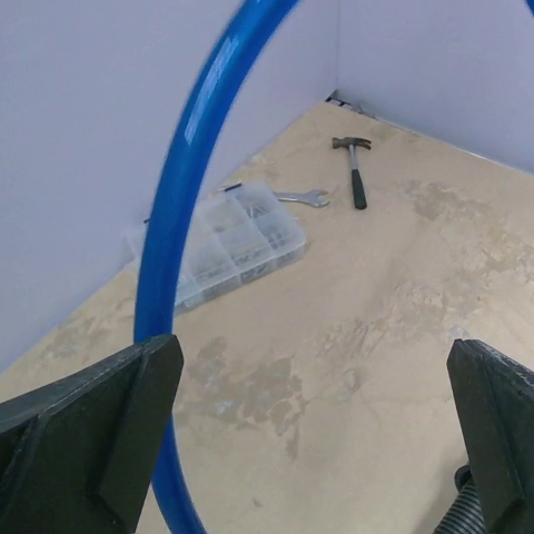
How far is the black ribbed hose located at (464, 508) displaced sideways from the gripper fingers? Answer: right by 11.9 cm
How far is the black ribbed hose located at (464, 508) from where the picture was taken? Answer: 42.0 cm
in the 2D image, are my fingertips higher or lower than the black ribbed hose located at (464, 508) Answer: higher
